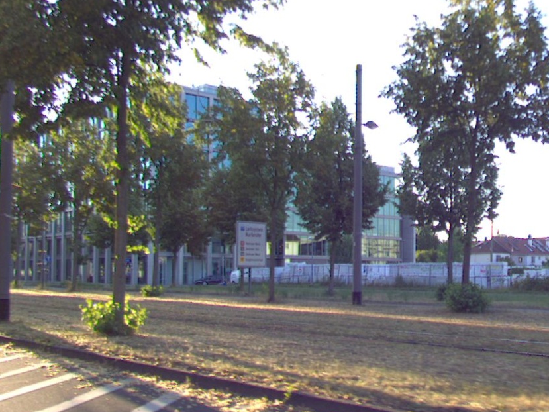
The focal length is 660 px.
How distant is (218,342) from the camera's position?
1233 centimetres

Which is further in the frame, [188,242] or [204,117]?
[188,242]

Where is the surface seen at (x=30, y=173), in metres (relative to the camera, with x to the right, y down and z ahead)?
(-14.38, -1.77, 43.99)

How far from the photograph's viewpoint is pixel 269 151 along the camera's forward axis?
26455 mm

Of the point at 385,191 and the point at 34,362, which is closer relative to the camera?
the point at 34,362

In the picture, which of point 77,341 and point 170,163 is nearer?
point 77,341

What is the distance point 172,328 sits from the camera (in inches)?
639

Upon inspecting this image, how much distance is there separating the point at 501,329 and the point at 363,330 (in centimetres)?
316

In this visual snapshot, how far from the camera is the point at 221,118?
2713 centimetres

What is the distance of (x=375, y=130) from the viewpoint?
25.0m

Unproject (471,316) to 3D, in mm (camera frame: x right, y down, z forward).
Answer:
(5973, 3260, 19286)

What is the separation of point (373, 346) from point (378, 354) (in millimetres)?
1181

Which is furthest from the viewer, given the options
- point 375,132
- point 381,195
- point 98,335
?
point 381,195

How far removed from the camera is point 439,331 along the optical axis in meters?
14.1

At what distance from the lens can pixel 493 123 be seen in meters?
21.8

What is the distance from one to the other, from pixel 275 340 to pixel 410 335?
9.21 ft

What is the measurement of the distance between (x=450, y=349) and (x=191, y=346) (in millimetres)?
4298

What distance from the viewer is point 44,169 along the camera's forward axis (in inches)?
1716

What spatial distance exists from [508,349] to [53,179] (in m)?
38.9

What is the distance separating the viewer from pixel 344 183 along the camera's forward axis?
134 ft

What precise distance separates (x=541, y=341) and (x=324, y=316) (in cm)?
984

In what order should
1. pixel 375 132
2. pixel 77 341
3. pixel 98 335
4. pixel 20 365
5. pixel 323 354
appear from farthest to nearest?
pixel 375 132 → pixel 98 335 → pixel 77 341 → pixel 20 365 → pixel 323 354

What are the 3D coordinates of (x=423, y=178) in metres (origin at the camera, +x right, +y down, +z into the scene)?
(8.15, -1.50, 35.58)
